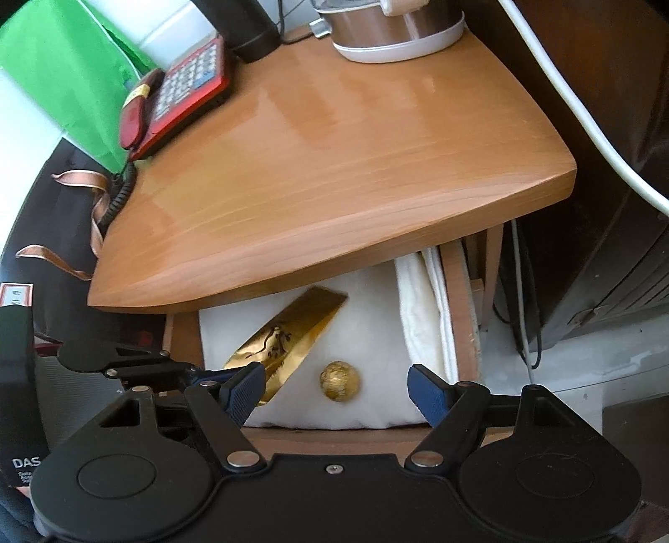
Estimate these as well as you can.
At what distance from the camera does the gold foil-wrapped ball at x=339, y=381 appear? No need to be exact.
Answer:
Its depth is about 28 cm.
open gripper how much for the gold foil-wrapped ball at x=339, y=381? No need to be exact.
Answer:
About 4 cm across.
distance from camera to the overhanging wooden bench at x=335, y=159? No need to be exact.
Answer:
Looks like 19 cm.
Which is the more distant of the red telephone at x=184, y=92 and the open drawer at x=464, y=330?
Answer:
The red telephone, by depth.
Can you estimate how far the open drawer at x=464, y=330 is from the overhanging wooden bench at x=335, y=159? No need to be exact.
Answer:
Approximately 14 cm.
